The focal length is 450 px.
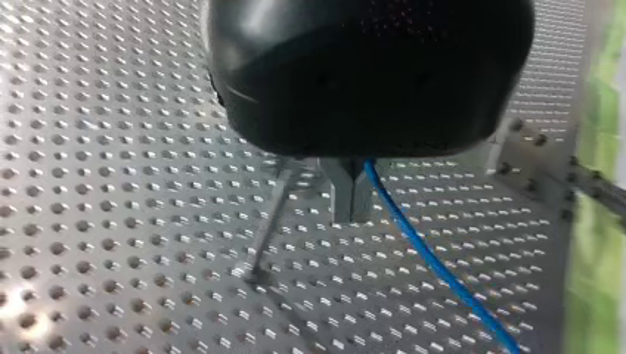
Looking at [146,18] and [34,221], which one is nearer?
[34,221]

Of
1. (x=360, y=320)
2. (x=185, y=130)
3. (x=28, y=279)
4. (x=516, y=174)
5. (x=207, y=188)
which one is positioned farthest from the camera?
(x=516, y=174)

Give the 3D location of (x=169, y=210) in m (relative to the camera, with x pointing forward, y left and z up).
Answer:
(0.309, 0.102, -0.013)

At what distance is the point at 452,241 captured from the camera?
14.61 inches

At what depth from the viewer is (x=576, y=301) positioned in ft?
1.227

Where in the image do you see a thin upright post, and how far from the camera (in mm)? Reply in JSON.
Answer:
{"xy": [267, 224], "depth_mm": 254}

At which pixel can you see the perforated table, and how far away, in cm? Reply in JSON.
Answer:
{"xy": [111, 183], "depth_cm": 30.7}

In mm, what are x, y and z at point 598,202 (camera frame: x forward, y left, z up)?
(462, -288, -12)

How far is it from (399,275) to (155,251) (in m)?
0.173

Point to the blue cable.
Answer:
[434, 266]

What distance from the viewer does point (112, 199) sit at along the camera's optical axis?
30.0 centimetres

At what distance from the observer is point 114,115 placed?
34.0 centimetres

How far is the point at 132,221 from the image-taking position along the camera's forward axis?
29.7 centimetres

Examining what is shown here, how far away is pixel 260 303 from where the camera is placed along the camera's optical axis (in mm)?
290

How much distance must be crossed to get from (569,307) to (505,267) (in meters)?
0.059

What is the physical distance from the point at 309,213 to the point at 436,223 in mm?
112

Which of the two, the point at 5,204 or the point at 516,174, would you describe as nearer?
the point at 5,204

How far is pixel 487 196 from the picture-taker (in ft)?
1.369

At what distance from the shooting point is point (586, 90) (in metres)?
0.602

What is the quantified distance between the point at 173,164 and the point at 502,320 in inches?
10.73
